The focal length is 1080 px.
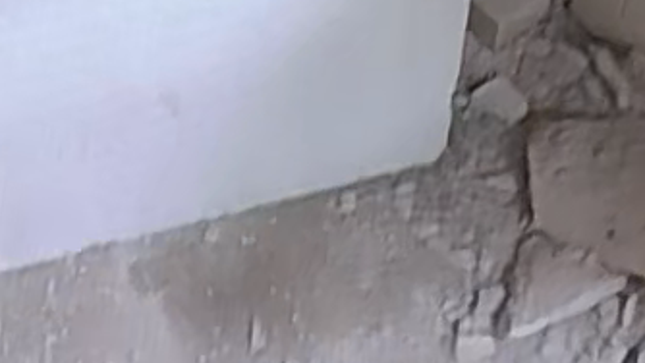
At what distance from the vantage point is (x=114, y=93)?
51.7 cm

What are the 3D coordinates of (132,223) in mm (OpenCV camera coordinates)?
(-107, 23, 607)

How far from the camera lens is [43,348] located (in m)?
0.609

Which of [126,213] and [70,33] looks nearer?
[70,33]

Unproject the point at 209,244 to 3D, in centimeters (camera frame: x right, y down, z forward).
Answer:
(-6.7, 3.7, 63.9)

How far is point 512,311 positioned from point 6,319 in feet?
0.936

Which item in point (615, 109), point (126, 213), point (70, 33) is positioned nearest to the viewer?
point (70, 33)

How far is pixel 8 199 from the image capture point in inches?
21.88

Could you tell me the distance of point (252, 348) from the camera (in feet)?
1.999

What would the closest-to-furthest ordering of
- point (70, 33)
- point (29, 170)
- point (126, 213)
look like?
point (70, 33) → point (29, 170) → point (126, 213)

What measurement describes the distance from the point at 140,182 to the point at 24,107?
0.298ft

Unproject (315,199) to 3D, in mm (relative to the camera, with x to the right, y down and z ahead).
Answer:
(-4, 11, 655)

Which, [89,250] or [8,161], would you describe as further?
[89,250]

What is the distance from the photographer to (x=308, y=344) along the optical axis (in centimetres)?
61.0

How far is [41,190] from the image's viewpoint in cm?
55.8

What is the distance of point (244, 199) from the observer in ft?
2.053

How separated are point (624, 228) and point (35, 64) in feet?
1.091

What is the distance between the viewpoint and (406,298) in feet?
2.046

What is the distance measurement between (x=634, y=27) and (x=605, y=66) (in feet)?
0.097

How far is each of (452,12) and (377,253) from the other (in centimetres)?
16.3

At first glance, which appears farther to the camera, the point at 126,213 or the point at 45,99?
the point at 126,213

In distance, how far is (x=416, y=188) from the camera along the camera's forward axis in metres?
0.659

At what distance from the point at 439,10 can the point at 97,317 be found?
0.857 feet
